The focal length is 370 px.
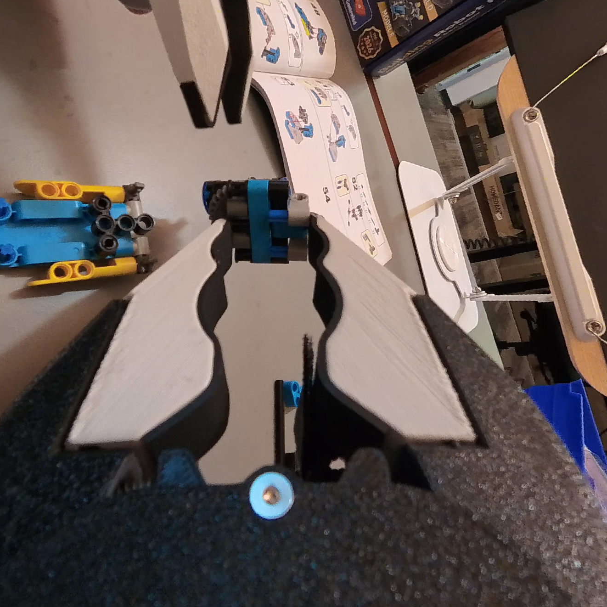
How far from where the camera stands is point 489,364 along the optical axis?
8.1 centimetres

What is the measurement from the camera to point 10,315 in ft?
0.415

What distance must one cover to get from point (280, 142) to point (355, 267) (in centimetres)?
17.9

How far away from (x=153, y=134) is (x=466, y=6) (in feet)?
1.082

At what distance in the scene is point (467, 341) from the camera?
0.281 ft

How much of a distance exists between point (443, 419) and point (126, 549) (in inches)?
2.06

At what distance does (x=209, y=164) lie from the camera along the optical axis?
0.207 metres

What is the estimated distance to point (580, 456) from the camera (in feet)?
1.225

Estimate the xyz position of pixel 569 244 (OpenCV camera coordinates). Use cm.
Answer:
(22.3, -5.4, 32.8)

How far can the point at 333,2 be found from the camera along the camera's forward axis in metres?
0.371

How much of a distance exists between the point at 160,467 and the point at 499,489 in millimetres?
52

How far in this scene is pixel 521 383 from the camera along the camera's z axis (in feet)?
10.356

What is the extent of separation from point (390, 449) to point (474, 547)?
0.059 feet

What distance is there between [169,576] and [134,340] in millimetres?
45

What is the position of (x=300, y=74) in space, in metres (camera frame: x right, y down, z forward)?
(-0.004, -0.195, 0.289)

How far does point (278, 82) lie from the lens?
0.255 metres

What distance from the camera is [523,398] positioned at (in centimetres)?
7.5

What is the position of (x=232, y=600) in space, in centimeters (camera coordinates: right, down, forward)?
(-0.8, 3.3, 4.6)
